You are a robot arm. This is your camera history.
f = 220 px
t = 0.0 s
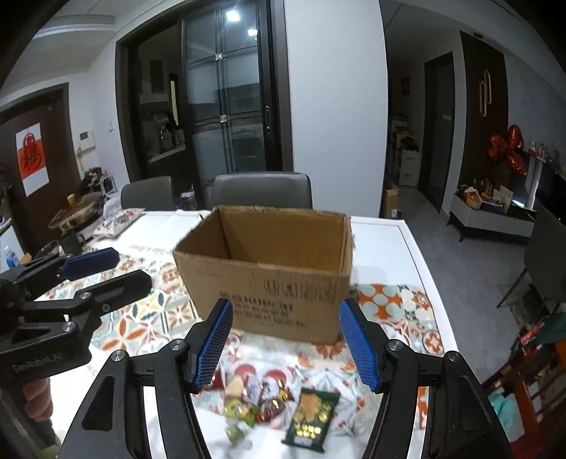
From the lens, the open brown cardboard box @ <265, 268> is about 0.233 m away.
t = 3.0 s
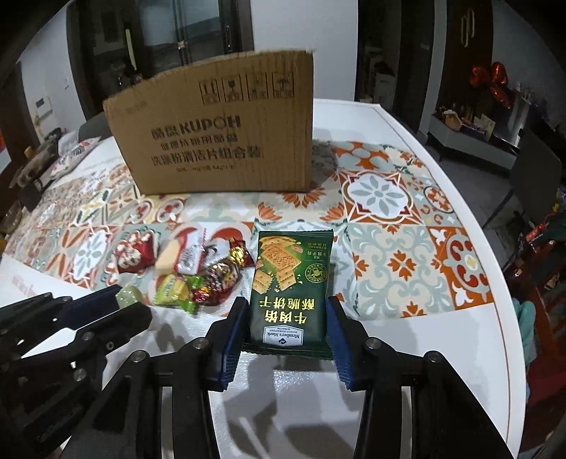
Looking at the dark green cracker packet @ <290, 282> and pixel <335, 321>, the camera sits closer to pixel <335, 321>.
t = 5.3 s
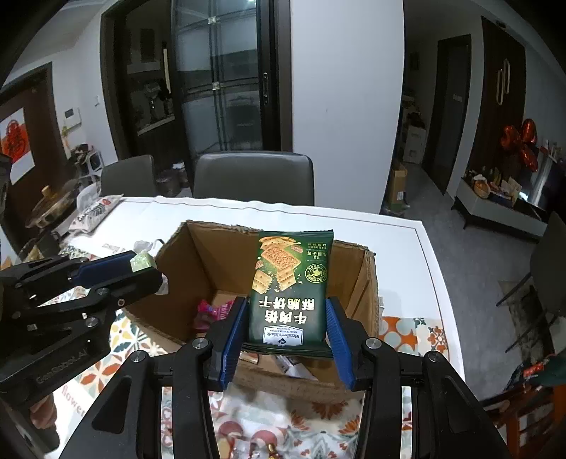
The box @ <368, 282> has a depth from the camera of 0.206 m.
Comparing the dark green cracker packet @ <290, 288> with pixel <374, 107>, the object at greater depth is pixel <374, 107>.
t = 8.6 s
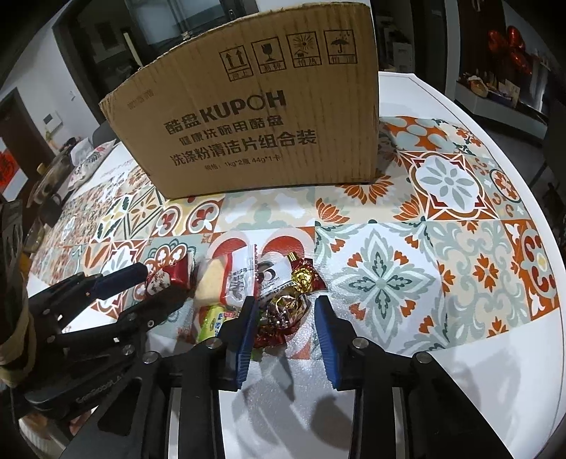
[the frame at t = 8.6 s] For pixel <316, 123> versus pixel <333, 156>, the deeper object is pixel <333, 156>.
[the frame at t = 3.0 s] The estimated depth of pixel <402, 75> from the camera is 2.075 m.
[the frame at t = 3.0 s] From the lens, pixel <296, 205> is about 0.225 m away.
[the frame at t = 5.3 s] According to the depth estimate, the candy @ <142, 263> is 0.140 m from the camera.
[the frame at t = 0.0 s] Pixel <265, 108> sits 1.238 m from the camera.
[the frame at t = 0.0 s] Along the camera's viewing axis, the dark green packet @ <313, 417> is 0.203 m out.
